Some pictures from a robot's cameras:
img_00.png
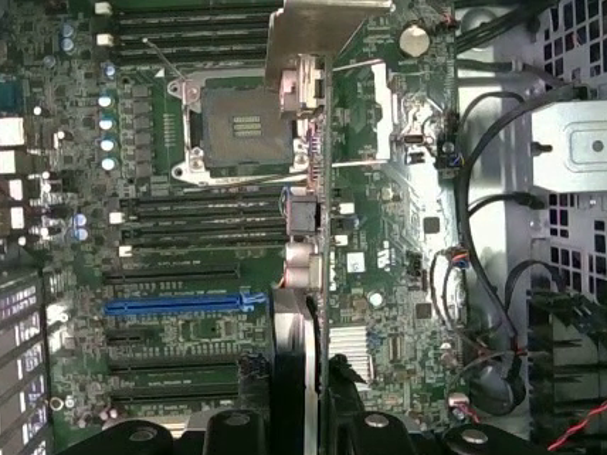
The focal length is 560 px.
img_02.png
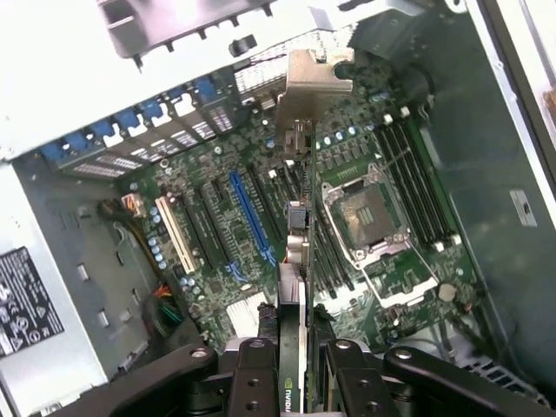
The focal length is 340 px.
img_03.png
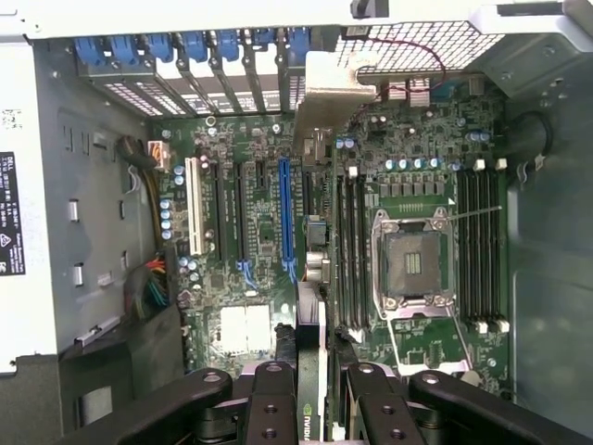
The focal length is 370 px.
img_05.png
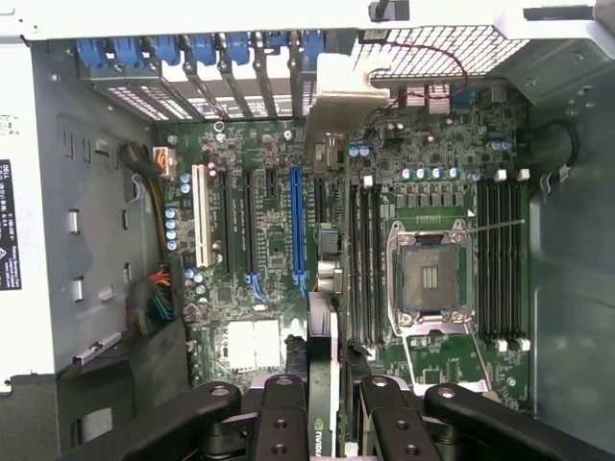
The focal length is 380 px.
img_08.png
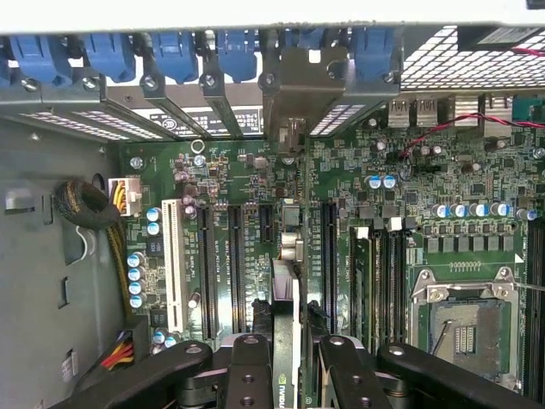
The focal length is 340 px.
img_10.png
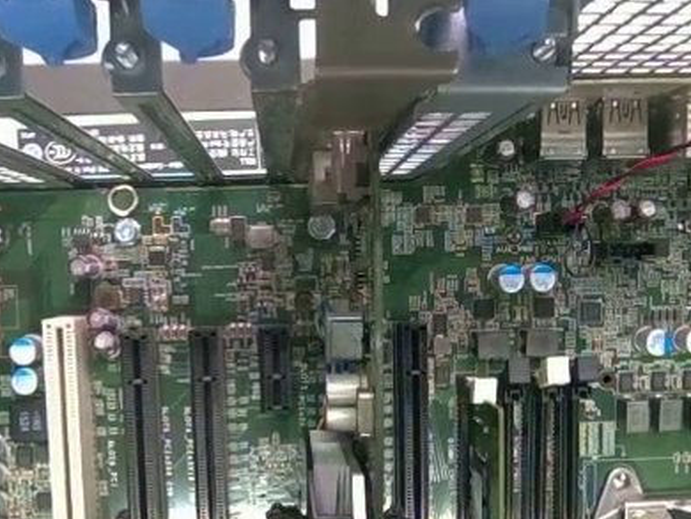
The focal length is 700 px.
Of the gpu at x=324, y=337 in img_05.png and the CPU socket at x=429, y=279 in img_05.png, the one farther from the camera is the CPU socket.
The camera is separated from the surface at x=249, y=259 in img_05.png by 33 cm.
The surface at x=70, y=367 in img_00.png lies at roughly 37 cm from the camera.
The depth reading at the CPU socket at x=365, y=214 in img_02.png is 38 cm.
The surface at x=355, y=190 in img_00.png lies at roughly 38 cm from the camera.
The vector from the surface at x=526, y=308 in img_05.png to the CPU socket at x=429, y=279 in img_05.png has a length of 9 cm.
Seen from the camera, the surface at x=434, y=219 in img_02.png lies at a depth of 37 cm.
